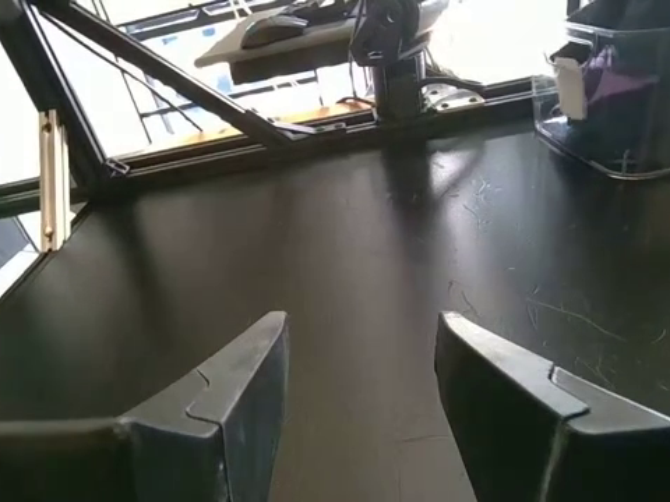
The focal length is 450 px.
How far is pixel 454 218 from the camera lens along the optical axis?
13.62 inches

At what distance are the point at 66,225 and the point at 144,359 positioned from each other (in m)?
0.246

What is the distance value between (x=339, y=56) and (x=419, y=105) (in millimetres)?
368

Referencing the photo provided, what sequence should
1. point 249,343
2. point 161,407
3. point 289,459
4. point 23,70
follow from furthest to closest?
1. point 23,70
2. point 289,459
3. point 249,343
4. point 161,407

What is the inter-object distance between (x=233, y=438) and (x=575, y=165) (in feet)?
1.288

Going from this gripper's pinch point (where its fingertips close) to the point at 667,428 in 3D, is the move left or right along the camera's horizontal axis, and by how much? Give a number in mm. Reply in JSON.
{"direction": "right", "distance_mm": 25}

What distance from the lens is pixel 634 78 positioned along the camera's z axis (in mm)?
310

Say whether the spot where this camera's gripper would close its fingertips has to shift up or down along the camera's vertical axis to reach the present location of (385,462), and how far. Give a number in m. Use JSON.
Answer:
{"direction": "down", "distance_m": 0.073}

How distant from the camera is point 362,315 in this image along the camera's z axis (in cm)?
27.5

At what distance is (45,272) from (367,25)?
0.379m

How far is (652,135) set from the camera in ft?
1.060

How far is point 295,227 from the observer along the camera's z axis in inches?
14.96

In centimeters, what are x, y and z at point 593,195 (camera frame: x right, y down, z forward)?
(18.9, -4.0, 33.6)

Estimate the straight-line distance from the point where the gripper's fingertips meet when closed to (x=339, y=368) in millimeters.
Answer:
142

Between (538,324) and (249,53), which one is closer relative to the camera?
(538,324)

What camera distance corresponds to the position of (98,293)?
0.351 m

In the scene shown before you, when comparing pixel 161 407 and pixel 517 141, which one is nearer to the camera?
pixel 161 407

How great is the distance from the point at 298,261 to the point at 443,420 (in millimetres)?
166

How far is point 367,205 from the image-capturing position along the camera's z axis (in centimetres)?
38.6

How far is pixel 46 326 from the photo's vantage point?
326 millimetres

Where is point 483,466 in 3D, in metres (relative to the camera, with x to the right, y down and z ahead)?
(0.026, 0.038, 0.081)

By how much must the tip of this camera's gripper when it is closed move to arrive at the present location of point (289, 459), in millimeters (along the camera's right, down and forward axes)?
(-28, 76, 95)

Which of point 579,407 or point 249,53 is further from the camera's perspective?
point 249,53

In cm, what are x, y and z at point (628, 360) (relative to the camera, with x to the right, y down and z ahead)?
(13.9, 5.2, 21.6)

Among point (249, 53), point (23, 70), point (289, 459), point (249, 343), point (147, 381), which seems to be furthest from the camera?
point (249, 53)

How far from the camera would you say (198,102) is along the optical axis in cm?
49.2
